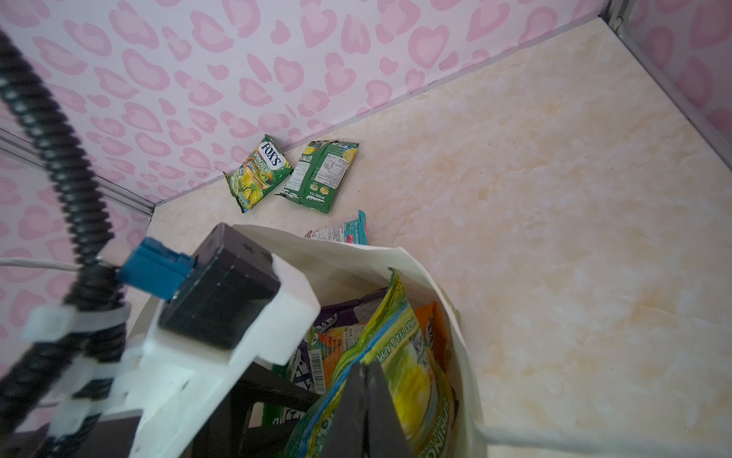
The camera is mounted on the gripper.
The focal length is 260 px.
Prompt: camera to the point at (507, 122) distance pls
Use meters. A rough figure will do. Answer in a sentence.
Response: The z-distance from the camera to the point at (507, 122) is 0.41 m.

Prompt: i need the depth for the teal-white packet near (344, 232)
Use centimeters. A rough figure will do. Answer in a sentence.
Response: The distance from the camera to the teal-white packet near (344, 232) is 41 cm.

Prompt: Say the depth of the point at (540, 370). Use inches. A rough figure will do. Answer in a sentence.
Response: The point at (540, 370) sits 11 in from the camera.

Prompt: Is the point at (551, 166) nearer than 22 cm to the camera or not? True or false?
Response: false

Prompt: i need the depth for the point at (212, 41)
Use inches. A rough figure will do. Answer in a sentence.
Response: From the viewpoint of this photo, the point at (212, 41) is 18 in away.

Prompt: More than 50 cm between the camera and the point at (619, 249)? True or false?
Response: false

